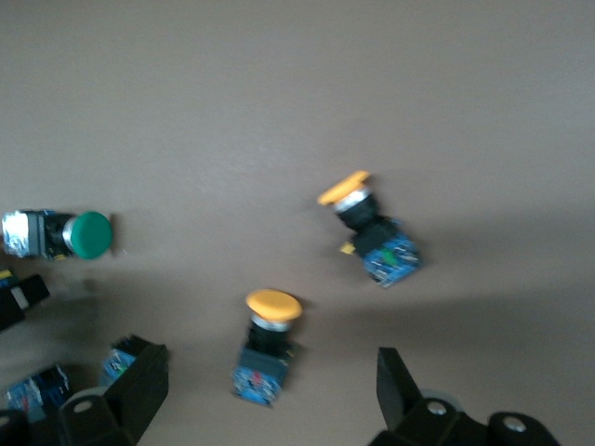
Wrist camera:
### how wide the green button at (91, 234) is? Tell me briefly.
The green button at (91, 234): about 1.3 inches.

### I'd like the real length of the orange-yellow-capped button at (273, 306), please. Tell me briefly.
About 1.5 inches.

